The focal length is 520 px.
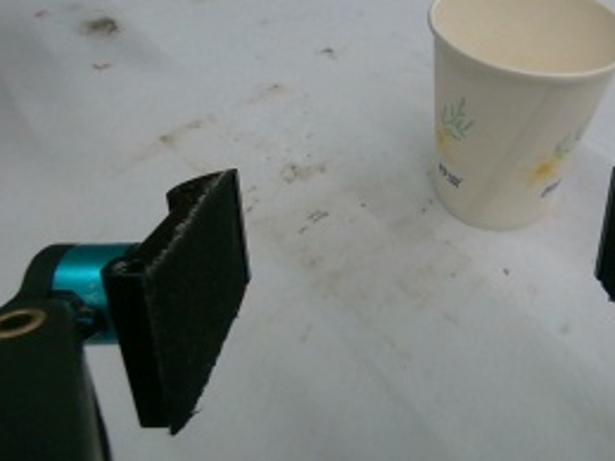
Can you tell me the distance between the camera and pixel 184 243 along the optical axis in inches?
3.42

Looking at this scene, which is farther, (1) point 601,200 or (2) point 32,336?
(1) point 601,200

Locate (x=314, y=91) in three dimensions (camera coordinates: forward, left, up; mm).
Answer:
(296, -5, 79)

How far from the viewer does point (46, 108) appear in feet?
0.99

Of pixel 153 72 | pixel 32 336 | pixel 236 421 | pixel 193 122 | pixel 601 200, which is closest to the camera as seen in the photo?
pixel 32 336

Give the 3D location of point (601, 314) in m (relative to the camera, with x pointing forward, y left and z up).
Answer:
(0.179, -0.110, -0.032)

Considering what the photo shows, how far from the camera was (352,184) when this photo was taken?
24.0cm

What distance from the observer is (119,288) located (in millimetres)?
76

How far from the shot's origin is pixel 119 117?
292mm

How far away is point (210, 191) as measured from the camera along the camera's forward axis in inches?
3.86

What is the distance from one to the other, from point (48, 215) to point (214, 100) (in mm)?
104

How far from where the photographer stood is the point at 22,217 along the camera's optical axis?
0.799 feet

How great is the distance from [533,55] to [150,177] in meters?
0.18

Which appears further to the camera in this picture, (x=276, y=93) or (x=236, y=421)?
(x=276, y=93)

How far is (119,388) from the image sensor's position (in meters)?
0.18

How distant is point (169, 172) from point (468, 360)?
0.16 m

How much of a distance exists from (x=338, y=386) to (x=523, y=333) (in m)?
0.07

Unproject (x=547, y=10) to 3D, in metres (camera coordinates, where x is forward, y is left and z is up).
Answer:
(0.193, -0.095, 0.088)

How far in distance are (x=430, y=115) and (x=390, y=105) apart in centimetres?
2.3

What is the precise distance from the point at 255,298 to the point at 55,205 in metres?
0.11

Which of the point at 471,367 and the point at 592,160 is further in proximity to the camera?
the point at 592,160

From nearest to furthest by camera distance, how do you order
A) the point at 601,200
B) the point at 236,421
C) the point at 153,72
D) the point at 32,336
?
the point at 32,336 < the point at 236,421 < the point at 601,200 < the point at 153,72

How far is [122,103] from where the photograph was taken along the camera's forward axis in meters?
0.30
